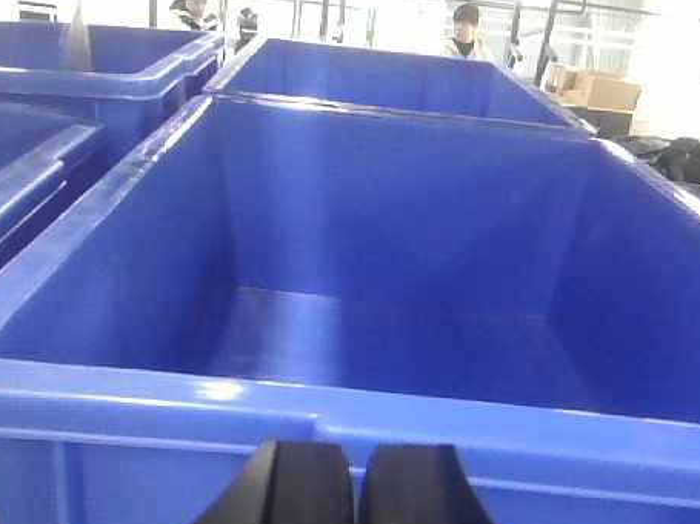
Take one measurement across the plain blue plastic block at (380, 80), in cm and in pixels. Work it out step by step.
Real size ≈ 34.6 cm
Opposite edges: (227, 64), (550, 98)
Apparent size = sqrt((550 - 227)^2 + (98 - 64)^2) = 325 px
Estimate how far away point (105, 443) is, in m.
0.217
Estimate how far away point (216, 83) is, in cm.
69.2
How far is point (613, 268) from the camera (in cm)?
56.3
